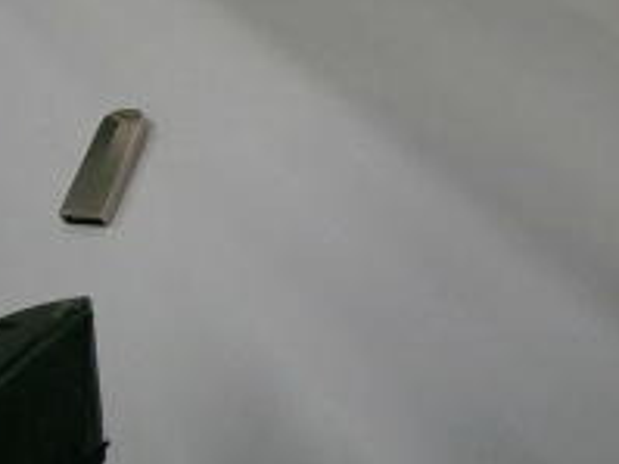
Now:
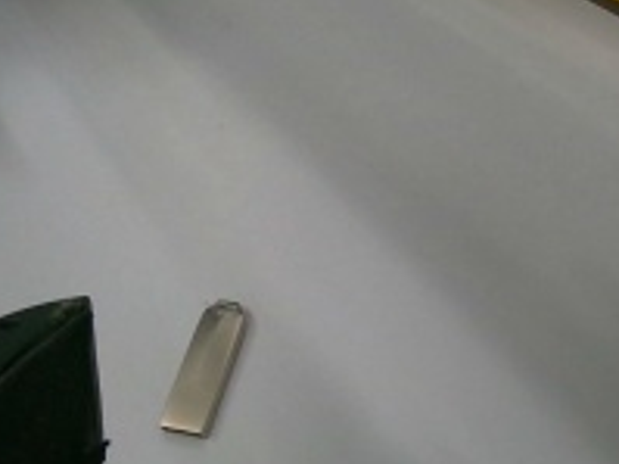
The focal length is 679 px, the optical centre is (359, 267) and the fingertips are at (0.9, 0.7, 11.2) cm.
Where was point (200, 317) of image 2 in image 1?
[100, 124]
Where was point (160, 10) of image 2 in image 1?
out of view
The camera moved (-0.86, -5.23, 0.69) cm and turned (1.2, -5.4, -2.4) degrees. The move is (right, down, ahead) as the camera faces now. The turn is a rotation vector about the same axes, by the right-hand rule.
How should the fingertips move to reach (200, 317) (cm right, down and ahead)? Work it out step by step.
In image 1: (100, 124)
Lens distortion: small
Corrected for the turn = (100, 124) rotated by (-1.2, 5.4, 2.4) degrees = (177, 134)
Shift in y = 134 - 317 = -183 px
Pixels from centre = 134 - 267 = -133 px
Depth = (focal length × move down - pixels from centre × move ahead) / shift = (679 × (-5.23) - (-133) × 0.69) / (-183) = (-3551.17 - (-91.77)) / (-183) = -3459.4 / (-183) = 18.9 cm
Right of the camera = (x - centre x) × depth / focal length = (200 - 359) × 18.9 / 679 = -4.4 cm
Down from the camera = (y - centre y) × depth / focal length = (317 - 267) × 18.9 / 679 = 1.4 cm
From the fingertips = (right, down, depth) - fingertips = (-4.4, 1.4, 18.9) - (0.9, 0.7, 11.2) = (-5.3, 0.7, 7.7) cm
Would the fingertips close on that exact spot? no
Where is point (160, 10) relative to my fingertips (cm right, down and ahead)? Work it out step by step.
In image 1: out of view, so can't triangulate
Estimated depth ≈ 28.9 cm
Right of the camera = (x - centre x) × depth / focal length = (160 - 359) × 28.9 / 679 = -8.5 cm
Down from the camera = (y - centre y) × depth / focal length = (10 - 267) × 28.9 / 679 = -10.9 cm
From the fingertips = (right, down, depth) - fingertips = (-8.5, -10.9, 28.9) - (0.9, 0.7, 11.2) = (-9.4, -11.6, 17.7) cm
Would the fingertips close on that exact spot? no
